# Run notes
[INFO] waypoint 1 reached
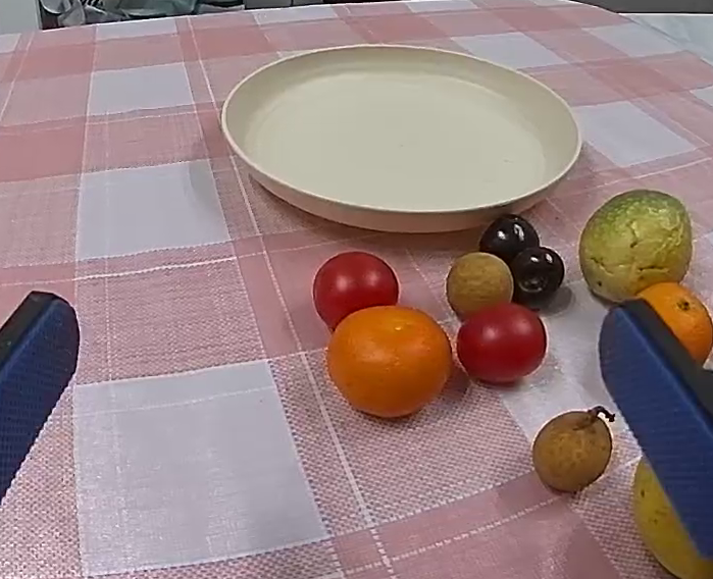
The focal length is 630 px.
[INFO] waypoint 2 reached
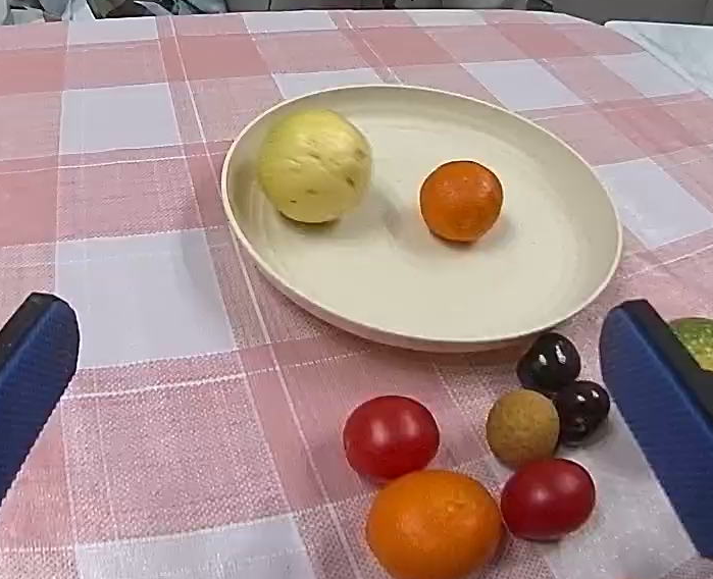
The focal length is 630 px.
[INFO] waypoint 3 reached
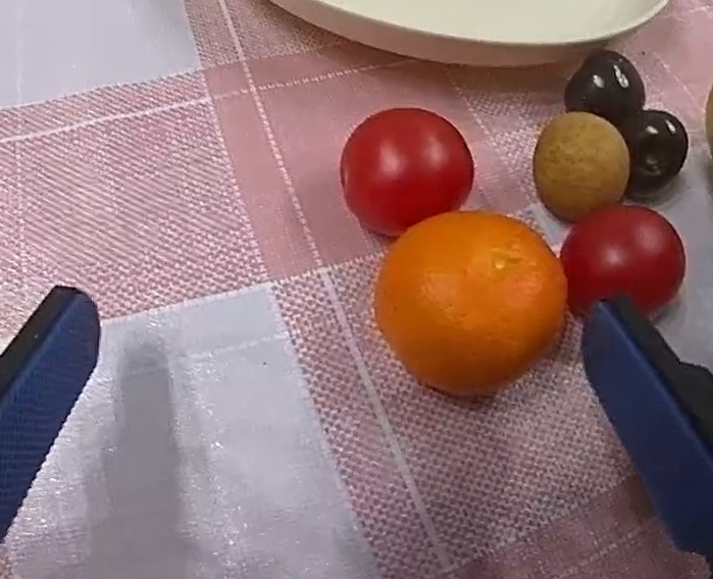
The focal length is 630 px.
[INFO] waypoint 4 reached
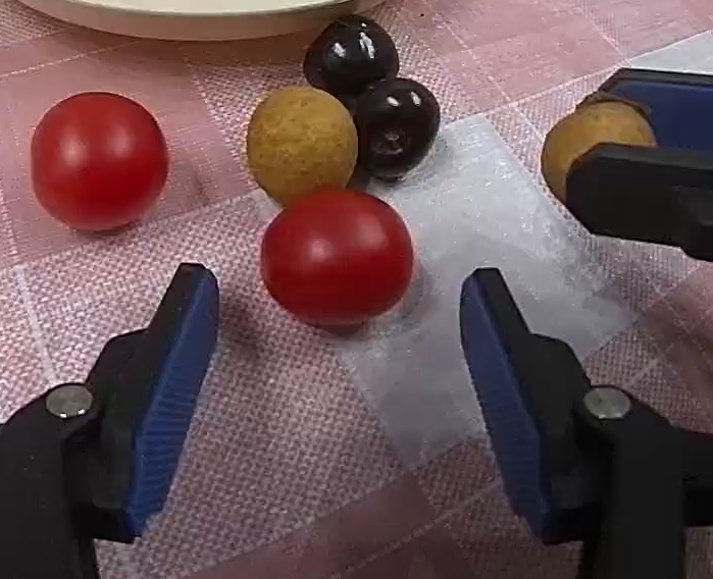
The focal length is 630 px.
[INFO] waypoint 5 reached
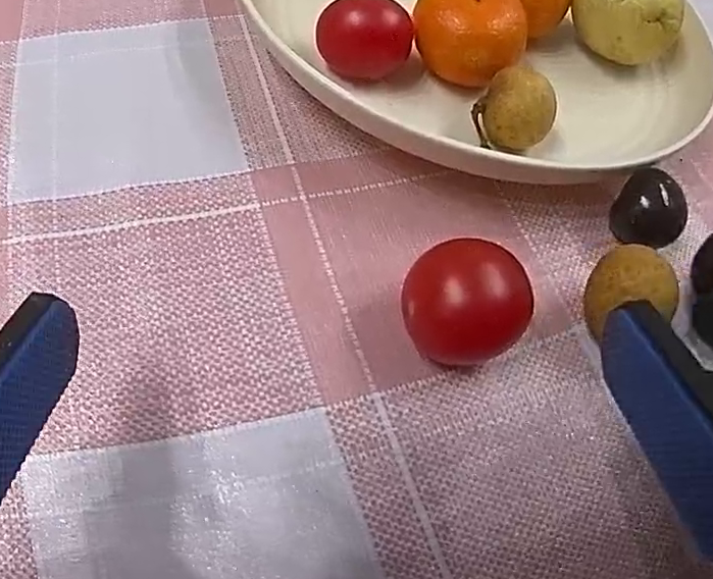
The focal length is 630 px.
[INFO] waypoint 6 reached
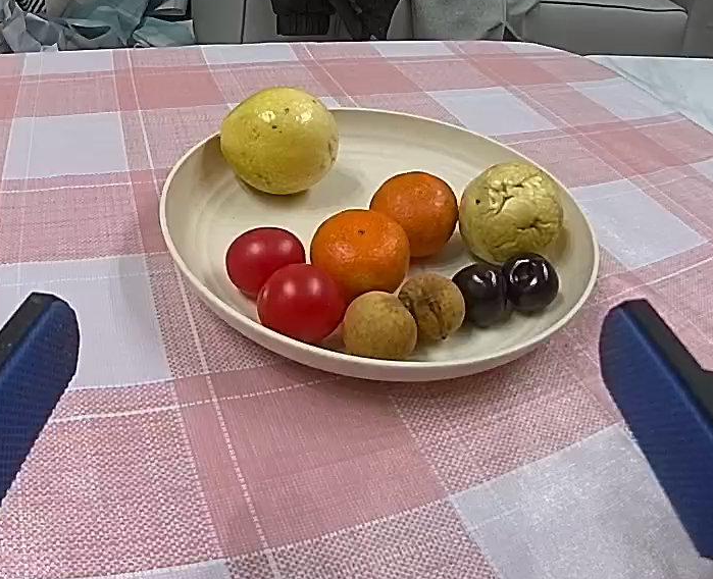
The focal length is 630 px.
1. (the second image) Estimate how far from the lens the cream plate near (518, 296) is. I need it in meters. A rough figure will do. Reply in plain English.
Somewhere near 0.28 m.
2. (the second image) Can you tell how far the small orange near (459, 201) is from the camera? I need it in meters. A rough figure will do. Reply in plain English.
I'd say 0.28 m.
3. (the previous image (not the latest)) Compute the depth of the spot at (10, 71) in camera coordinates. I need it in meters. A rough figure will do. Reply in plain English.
Approximately 0.18 m.
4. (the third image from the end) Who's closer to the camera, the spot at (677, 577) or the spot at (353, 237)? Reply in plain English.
I'd say the spot at (677, 577).
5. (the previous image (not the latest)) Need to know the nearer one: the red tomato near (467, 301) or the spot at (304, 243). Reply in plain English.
the red tomato near (467, 301)
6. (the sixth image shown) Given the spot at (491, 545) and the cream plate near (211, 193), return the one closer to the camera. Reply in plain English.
The spot at (491, 545), it seems.
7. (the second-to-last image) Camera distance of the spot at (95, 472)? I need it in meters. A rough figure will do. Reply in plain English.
Its depth is about 0.13 m.
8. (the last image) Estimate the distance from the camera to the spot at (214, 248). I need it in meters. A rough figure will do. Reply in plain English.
Maybe 0.27 m.
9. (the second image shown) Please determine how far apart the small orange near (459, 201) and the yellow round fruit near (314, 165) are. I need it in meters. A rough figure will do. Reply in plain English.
That's roughly 0.07 m.
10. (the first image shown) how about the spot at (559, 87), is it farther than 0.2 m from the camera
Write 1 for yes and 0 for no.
1
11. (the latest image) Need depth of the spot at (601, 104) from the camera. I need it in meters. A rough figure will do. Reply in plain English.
0.47 m from the camera.
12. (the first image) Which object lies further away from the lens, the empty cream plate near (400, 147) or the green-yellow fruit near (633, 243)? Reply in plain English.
The empty cream plate is more distant.
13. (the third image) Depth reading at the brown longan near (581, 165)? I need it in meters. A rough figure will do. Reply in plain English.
Looks like 0.15 m.
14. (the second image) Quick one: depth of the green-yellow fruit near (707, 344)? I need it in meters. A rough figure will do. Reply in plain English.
0.21 m.
